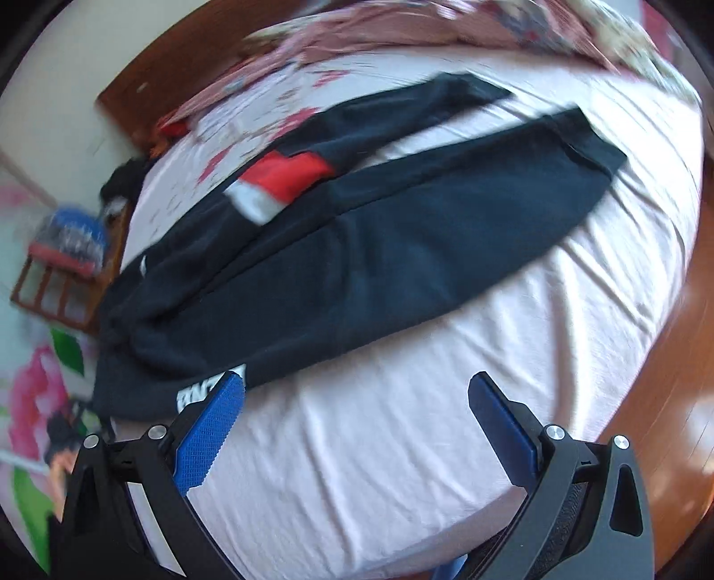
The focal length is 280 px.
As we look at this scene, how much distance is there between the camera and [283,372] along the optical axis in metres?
0.190

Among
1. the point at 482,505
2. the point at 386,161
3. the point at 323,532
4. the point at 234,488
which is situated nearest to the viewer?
the point at 482,505

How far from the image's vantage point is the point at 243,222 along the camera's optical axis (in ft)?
0.953

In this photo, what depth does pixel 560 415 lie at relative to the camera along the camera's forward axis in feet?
0.465

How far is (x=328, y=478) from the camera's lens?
18.0cm

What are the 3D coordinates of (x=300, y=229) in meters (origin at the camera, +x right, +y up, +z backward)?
(-0.059, 0.073, -0.279)

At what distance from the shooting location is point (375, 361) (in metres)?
0.205

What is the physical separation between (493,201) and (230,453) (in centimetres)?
34.0

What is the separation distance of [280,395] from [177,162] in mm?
963

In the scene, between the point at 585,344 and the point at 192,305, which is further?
the point at 192,305

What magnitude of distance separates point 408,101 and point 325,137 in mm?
129

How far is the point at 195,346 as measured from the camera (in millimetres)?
279

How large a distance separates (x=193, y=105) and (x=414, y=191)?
122.9 cm

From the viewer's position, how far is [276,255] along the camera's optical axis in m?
0.283

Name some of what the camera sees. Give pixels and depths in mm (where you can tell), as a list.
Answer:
- patterned pink quilt (402,39)
- wooden chair (63,272)
- white bed (402,437): 177 mm

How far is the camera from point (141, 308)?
0.312 metres

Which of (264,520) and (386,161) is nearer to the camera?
(264,520)

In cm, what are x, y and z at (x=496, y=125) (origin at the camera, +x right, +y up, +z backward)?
(17.0, 21.3, -25.6)
